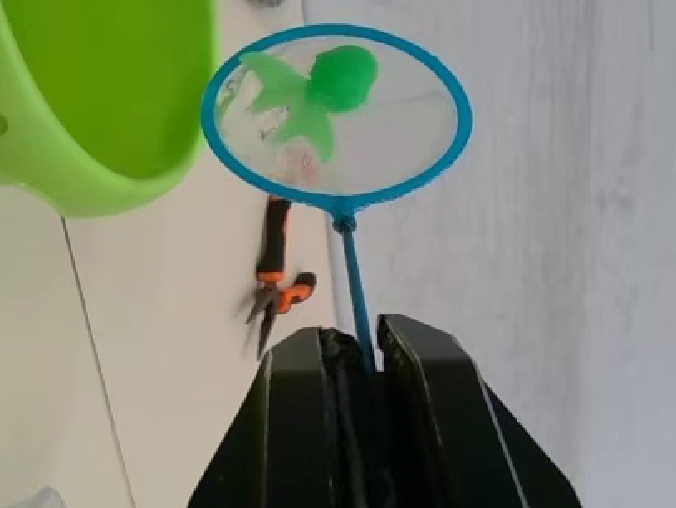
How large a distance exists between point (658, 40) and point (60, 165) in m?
0.61

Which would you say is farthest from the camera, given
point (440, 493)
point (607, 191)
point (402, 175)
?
point (607, 191)

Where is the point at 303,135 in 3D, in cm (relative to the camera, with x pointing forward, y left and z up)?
(18.9, 1.0, 3.4)

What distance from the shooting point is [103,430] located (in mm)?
296

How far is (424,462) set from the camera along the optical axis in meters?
0.06

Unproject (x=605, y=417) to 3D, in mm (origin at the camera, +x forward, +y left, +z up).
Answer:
(744, -302, -186)

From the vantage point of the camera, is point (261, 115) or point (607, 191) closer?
point (261, 115)

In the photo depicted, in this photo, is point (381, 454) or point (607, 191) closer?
point (381, 454)

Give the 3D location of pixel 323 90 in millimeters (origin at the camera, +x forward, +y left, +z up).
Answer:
(196, 5, 48)

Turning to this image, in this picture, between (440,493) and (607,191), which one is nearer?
(440,493)

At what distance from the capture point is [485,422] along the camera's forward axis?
6.7 centimetres

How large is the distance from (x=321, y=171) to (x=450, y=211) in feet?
1.77

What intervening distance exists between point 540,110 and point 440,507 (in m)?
0.66

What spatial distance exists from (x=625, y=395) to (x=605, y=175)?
24.8 cm

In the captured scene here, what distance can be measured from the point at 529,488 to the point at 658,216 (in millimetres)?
661

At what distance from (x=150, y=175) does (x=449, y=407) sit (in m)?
0.15

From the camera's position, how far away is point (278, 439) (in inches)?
2.57

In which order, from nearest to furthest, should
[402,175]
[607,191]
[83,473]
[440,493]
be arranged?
[440,493], [402,175], [83,473], [607,191]

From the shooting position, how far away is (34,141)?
0.459 feet

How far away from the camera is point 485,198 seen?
0.70m

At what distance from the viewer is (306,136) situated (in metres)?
0.19

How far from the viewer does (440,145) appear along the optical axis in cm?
18.2

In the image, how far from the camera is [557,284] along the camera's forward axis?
71.1cm
